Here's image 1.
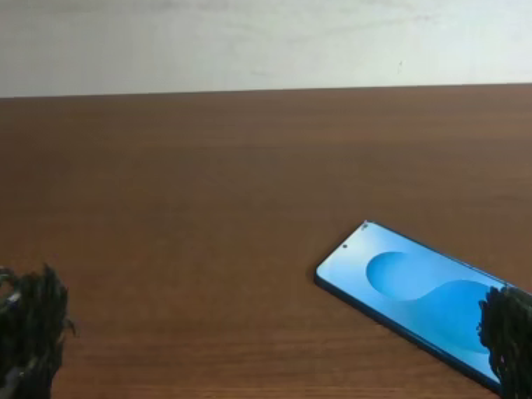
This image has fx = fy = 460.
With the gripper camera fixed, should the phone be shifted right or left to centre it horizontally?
left
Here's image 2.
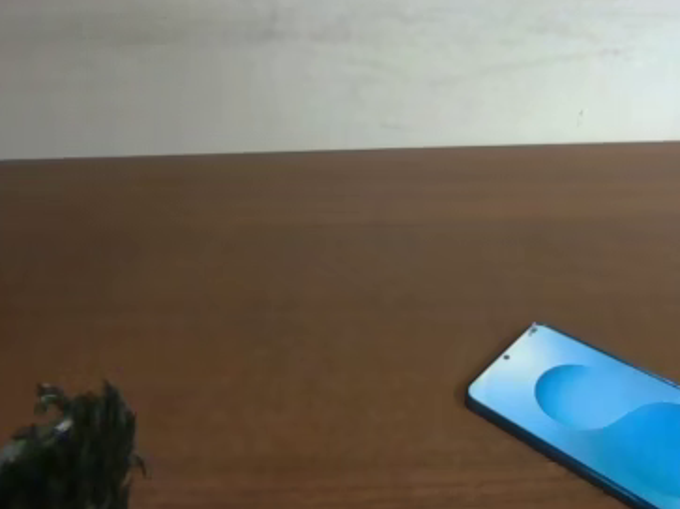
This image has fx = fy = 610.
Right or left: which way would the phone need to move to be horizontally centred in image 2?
left
